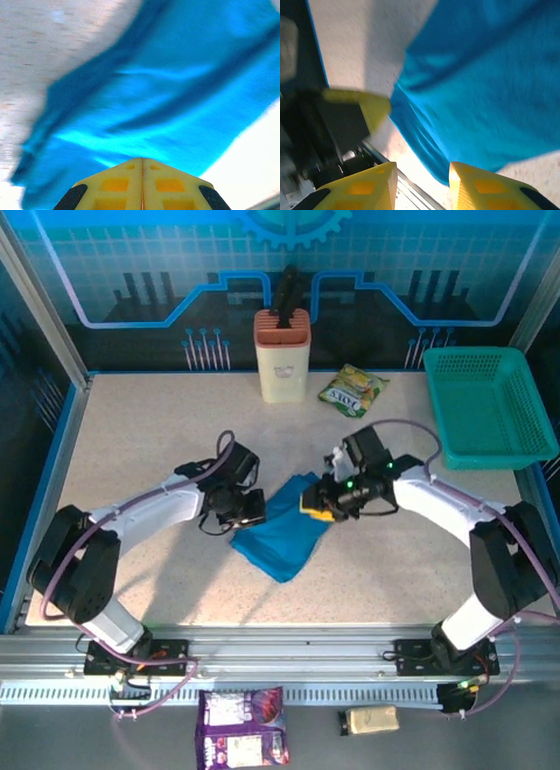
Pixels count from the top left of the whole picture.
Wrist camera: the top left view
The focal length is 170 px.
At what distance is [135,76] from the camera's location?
0.417ft

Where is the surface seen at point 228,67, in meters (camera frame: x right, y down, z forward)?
(0.086, -0.036, 0.163)

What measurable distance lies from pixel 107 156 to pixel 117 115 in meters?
0.03

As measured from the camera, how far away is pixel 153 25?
0.13 m

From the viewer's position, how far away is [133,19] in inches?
5.27

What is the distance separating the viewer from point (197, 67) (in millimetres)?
149

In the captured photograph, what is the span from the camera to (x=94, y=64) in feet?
0.43

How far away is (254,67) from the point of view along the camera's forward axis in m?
0.17

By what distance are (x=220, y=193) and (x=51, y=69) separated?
11.01 inches

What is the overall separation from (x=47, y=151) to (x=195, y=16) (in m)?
0.15

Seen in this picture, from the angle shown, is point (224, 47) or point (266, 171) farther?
point (266, 171)

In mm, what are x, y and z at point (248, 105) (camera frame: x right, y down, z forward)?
(122, 0, 188)

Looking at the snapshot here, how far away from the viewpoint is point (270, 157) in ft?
0.94

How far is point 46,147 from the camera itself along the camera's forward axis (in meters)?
0.12

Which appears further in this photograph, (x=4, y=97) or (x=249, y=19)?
(x=249, y=19)

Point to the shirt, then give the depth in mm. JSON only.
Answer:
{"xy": [166, 87], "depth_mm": 140}

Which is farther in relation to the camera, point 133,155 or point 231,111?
point 231,111

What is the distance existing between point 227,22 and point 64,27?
0.449 ft
